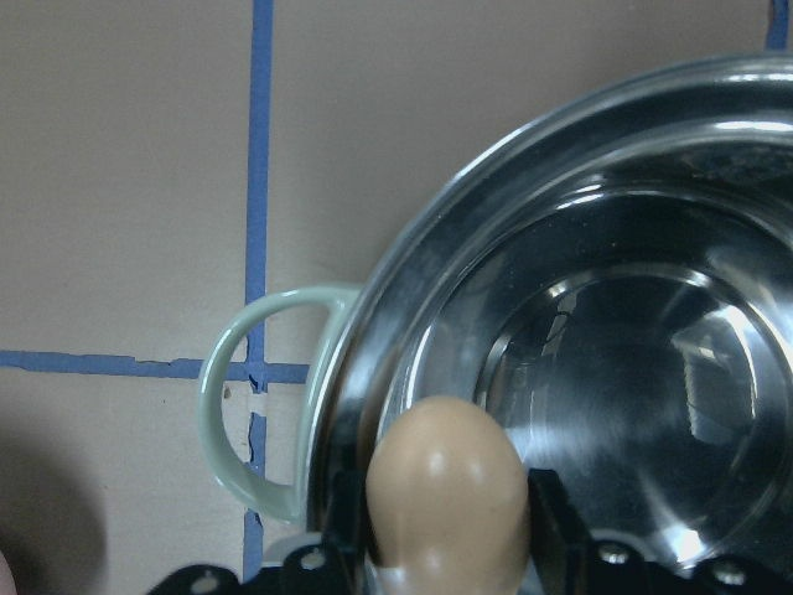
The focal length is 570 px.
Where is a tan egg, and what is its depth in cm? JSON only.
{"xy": [447, 486], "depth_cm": 13.8}
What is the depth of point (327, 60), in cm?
27.6
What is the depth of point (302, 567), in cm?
11.0
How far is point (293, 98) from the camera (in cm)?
27.8
